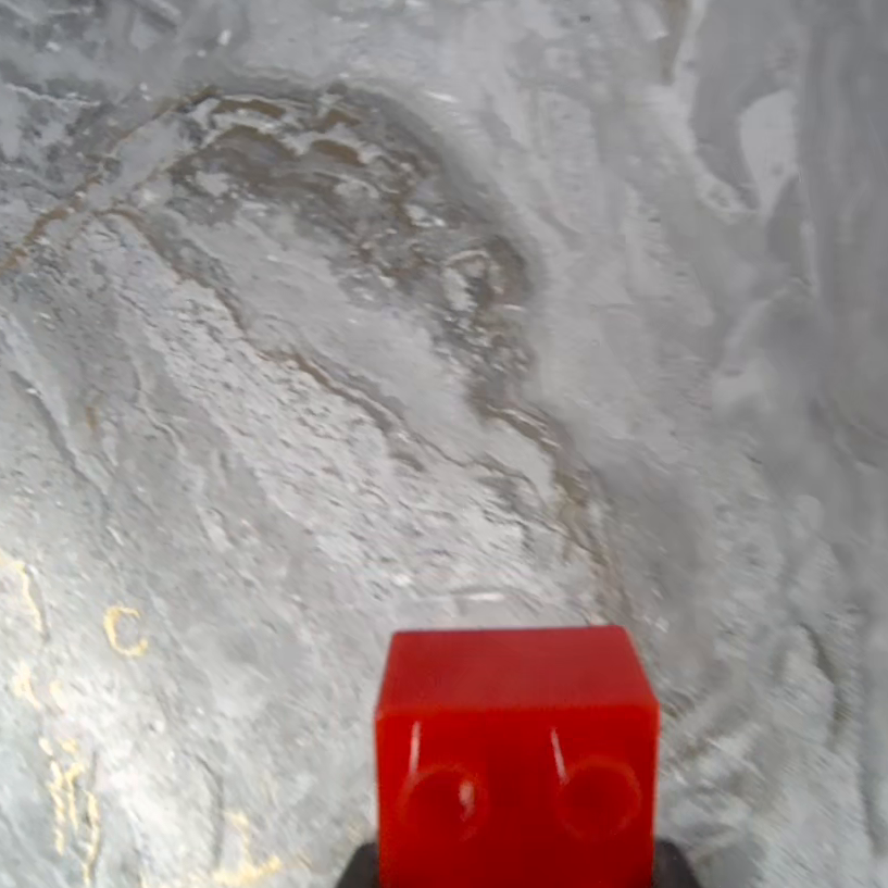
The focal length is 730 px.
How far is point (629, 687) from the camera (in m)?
0.083
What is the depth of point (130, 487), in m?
0.201
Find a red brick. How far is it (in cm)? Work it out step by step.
Location: (518, 737)
Opposite edges: (380, 882), (652, 882)
Size in the image = 652 − 380 = 272 px
True size ≈ 3.0 cm
Distance from the camera = focal length × true size / size in the image = 730 × 3.0 / 272 = 8.1 cm
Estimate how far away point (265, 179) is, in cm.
20.1
